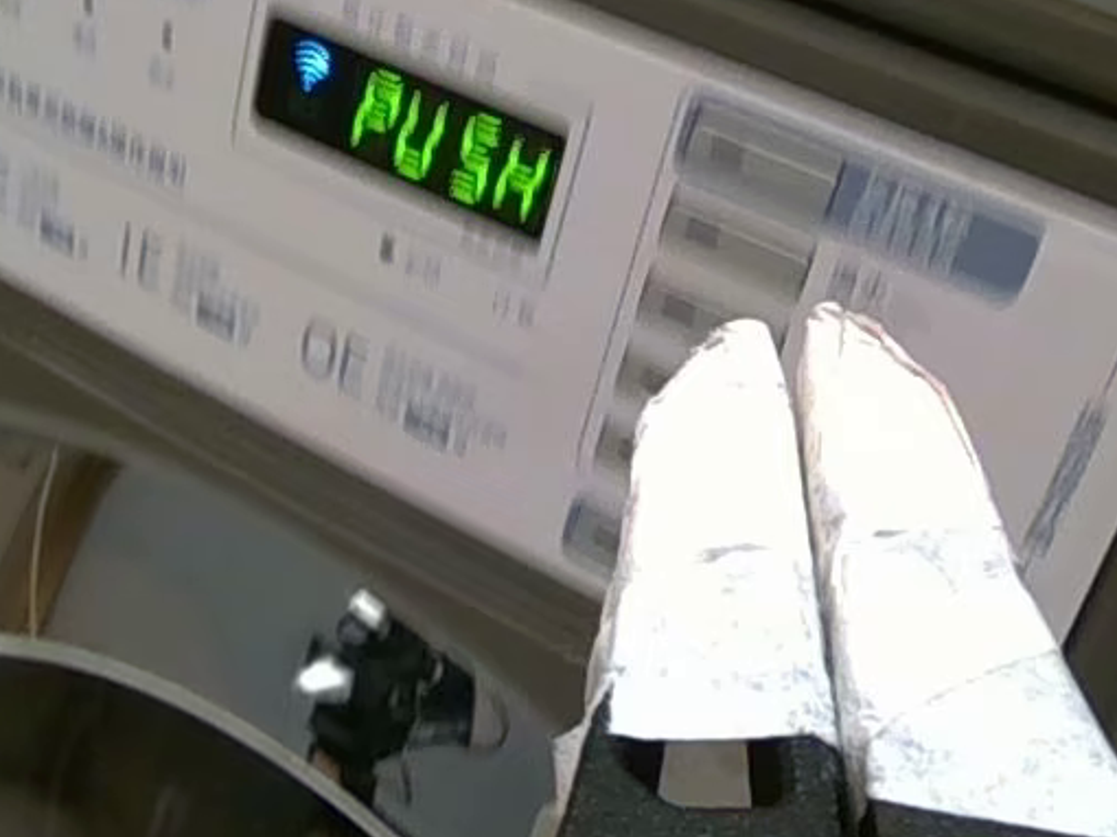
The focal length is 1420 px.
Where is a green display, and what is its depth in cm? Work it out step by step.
Pixel: (467, 154)
Endpoints: (387, 175), (426, 78)
Size in the image = √((426 − 387)² + (175 − 78)²) = 105 px
True size ≈ 2.1 cm
Distance = focal length × true size ÷ size in the image = 1420 × 2.1 ÷ 105 = 28.4 cm
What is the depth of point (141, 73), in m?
0.304
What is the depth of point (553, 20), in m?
0.259
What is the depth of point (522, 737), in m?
0.322
